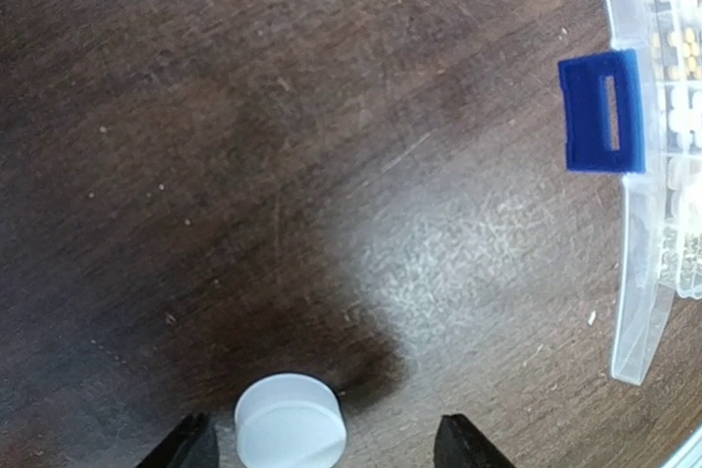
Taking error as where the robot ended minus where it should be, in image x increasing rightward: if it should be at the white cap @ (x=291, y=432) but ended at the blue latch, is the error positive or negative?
Positive.

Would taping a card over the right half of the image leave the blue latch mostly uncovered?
No.

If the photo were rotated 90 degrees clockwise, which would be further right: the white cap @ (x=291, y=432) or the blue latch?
The blue latch.

